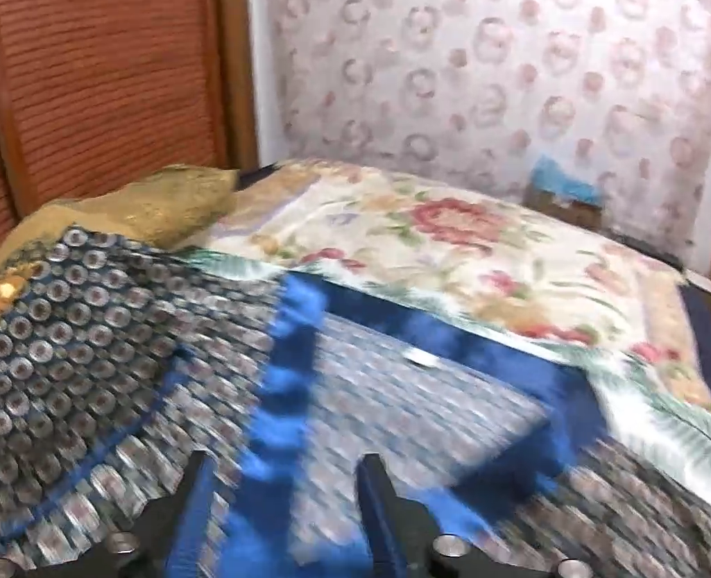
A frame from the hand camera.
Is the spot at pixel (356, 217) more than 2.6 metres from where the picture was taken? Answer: no
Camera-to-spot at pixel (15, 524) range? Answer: 0.143 metres.
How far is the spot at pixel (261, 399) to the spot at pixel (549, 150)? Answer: Best guess: 1.920 metres.
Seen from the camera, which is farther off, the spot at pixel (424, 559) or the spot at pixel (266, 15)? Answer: The spot at pixel (266, 15), I'd say.
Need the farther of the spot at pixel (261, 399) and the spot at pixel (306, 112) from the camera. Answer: The more distant is the spot at pixel (306, 112).
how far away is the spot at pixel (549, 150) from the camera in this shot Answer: Close to 1.747 metres.
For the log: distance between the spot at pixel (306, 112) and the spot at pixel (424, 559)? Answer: 2.280 metres or so.
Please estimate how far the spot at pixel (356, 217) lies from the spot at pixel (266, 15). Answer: Best guess: 1.502 metres.
